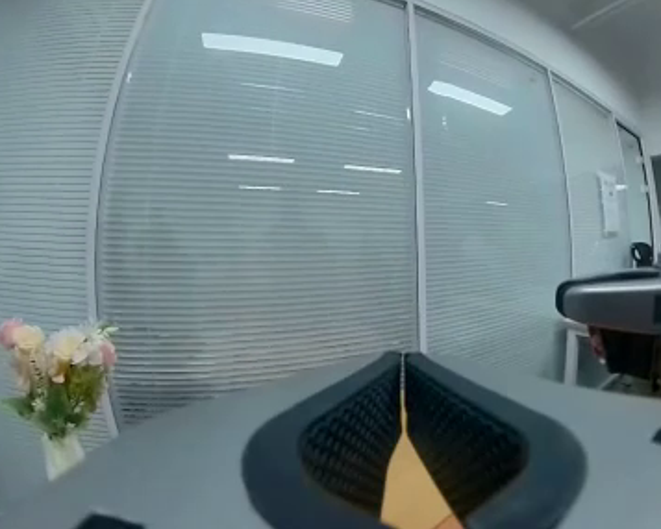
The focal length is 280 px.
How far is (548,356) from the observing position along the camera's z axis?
1237 mm

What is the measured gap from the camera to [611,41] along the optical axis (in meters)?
1.396

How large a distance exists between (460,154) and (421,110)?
25.6cm

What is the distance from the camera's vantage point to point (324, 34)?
885 mm

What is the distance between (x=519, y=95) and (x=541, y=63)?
439 mm

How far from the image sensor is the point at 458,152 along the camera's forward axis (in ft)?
3.389

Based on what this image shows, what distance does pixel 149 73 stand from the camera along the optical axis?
76.8 cm

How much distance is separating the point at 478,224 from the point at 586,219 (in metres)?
0.994

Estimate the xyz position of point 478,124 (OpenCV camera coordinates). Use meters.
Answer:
(0.667, -0.640, 1.056)

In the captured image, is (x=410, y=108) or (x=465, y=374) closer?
(x=465, y=374)

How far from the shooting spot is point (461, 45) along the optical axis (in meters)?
1.023

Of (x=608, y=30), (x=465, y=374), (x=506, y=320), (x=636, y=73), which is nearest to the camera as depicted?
(x=465, y=374)

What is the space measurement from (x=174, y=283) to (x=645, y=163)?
393.3 centimetres

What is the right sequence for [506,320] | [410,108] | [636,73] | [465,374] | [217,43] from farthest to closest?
1. [636,73]
2. [506,320]
3. [410,108]
4. [217,43]
5. [465,374]

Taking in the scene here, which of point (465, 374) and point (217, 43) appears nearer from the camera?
point (465, 374)

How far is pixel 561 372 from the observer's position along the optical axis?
1283mm

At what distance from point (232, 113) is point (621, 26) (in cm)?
375.6

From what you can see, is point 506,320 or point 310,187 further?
point 506,320

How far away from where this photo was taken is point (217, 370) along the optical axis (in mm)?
898

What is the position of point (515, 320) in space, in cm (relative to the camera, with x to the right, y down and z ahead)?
(86.7, 30.1, 115.6)

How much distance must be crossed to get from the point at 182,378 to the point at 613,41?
14.272 ft

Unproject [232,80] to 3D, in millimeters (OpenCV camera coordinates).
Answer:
(-364, -612, 835)

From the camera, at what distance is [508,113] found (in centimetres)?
110.0
